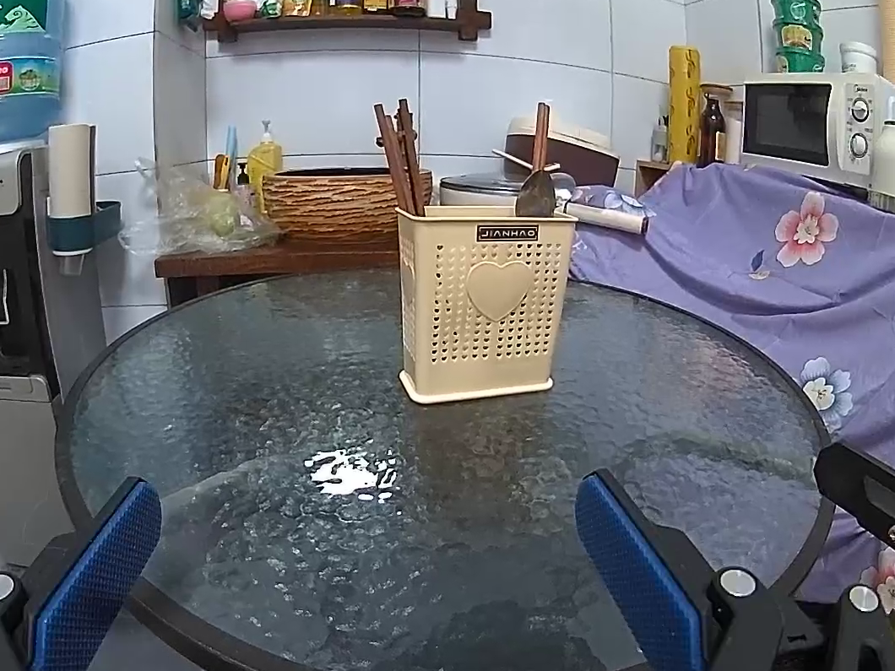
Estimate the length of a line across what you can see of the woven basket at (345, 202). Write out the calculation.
True size ≈ 13.9 cm
Edge pixels: (329, 170), (331, 238)
Size in the image = sqrt((331 - 329)^2 + (238 - 170)^2) = 68 px
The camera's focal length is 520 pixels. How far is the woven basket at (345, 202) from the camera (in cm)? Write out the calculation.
Distance from the camera = focal length * true size / size in the image = 520 * 13.9 / 68 = 106.3 cm
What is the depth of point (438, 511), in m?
0.308
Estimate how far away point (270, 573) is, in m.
0.256
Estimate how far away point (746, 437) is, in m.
0.355
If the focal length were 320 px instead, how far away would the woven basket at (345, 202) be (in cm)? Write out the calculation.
Distance from the camera = focal length * true size / size in the image = 320 * 13.9 / 68 = 65.4 cm
